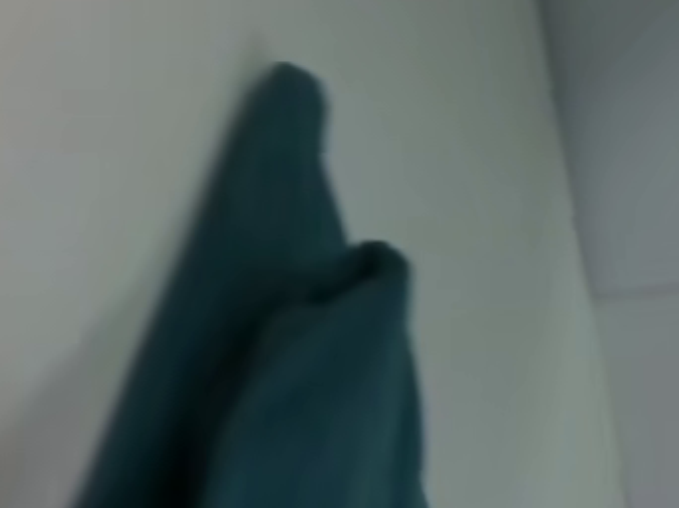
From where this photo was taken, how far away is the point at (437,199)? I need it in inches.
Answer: 22.1
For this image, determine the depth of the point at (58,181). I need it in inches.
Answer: 9.4
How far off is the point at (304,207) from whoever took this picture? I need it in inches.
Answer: 13.8
